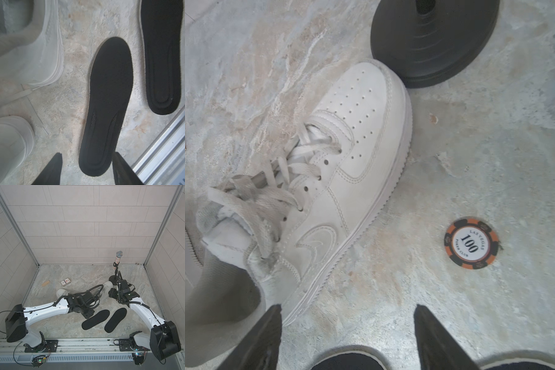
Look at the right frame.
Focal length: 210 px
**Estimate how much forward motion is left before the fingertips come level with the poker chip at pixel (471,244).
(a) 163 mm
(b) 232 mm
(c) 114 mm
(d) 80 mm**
d

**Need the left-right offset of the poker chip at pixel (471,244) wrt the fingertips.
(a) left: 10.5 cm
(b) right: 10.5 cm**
b

